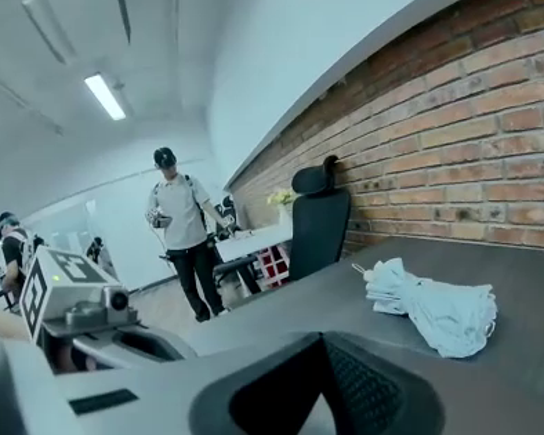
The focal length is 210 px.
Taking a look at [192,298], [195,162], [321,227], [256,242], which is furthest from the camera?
[195,162]

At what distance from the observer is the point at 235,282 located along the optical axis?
2.833 m

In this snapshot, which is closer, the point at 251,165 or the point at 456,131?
the point at 456,131

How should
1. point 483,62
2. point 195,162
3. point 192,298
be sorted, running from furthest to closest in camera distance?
1. point 195,162
2. point 192,298
3. point 483,62

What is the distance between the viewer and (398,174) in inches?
25.94

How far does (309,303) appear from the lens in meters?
0.475

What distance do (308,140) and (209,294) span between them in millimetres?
1659

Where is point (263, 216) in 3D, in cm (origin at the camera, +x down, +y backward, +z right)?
(-1.8, -254.1, -11.0)

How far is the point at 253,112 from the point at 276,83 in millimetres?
480

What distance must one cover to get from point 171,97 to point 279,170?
3168 millimetres

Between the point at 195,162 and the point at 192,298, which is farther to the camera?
the point at 195,162

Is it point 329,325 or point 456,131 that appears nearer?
point 329,325

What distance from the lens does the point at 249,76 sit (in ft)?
4.784

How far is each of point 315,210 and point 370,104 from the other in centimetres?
54.1

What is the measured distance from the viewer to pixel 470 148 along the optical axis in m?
0.395

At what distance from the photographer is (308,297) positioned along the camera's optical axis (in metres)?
0.500

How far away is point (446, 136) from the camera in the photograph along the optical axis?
1.484 feet

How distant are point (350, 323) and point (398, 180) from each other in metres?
0.569

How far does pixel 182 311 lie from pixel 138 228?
2109mm

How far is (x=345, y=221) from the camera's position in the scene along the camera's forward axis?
782mm

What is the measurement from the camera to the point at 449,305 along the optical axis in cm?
18.1

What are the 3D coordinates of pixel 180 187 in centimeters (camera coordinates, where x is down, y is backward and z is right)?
(-26.3, -180.5, -79.8)

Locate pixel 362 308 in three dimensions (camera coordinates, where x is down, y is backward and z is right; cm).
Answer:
(19.1, -37.8, 18.1)
